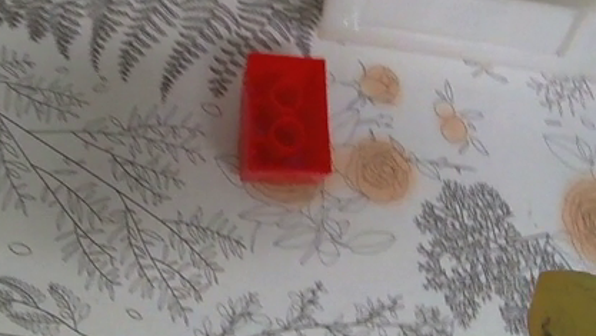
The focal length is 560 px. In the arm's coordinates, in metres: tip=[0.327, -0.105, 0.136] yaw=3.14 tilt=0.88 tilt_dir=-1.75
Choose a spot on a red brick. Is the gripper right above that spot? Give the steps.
Red brick: pixel (286, 117)
Where the gripper would land: (183, 327)
Offset right in the picture ≈ 0.035 m
Offset up in the picture ≈ 0.074 m
Picture right, in the arm's axes = (cos(yaw), sin(yaw)) = (cos(3.14), sin(3.14)) = (-1.000, 0.002)
Picture up, in the arm's axes = (-sin(yaw), cos(yaw)) = (-0.002, -1.000)
Move = offset right * picture right + offset up * picture up = 0.035 * (-1.000, 0.002) + 0.074 * (-0.002, -1.000) = (-0.035, -0.074) m
New position = tip + move = (0.327, -0.105) + (-0.035, -0.074) = (0.292, -0.179) m
Distance to move = sqrt((-0.035)^2 + (-0.074)^2) = 0.082 m
Lined up (within 0.02 m)? 0.082 >= 0.02, so no
